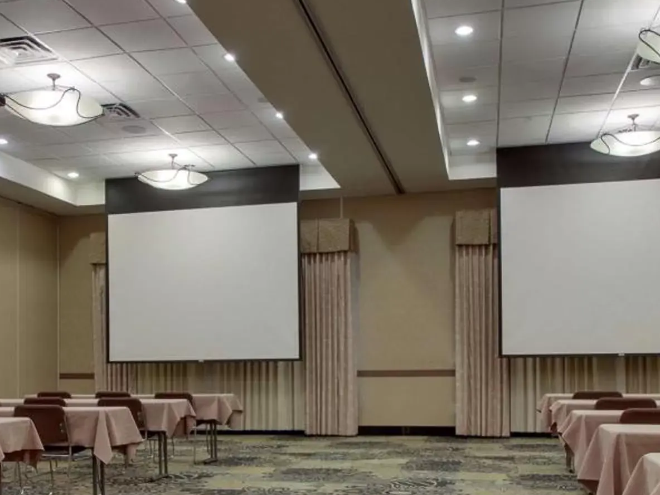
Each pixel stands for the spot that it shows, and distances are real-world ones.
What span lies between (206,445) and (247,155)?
164 inches

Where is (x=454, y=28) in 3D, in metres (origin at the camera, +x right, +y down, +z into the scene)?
(1.08, -1.89, 7.21)

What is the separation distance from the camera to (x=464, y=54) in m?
7.82

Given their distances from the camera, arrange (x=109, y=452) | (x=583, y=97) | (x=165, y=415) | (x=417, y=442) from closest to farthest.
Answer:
(x=109, y=452), (x=165, y=415), (x=583, y=97), (x=417, y=442)

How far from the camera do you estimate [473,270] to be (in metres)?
11.9

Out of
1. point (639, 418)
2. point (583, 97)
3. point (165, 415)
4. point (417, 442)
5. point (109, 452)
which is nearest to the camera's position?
point (639, 418)

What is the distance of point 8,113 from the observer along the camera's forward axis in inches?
360

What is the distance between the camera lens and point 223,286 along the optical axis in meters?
11.8

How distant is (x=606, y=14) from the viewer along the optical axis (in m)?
7.07

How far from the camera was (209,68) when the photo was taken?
26.1 ft

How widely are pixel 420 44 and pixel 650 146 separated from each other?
3847 millimetres

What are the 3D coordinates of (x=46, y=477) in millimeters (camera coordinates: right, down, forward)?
(-2863, 2331, 7489)

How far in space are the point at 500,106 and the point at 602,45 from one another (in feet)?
5.89

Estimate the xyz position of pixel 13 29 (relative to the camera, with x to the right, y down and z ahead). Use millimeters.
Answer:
(-2791, -1883, 6971)

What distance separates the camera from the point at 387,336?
12.2m

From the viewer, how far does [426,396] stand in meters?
12.0

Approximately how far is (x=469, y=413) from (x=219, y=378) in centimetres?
399

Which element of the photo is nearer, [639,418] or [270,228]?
[639,418]

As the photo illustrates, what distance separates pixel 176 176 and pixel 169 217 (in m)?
2.03

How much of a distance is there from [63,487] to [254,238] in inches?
218

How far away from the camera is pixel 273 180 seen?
38.8ft

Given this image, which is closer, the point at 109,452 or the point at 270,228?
the point at 109,452

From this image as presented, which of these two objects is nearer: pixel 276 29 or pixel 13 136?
pixel 276 29
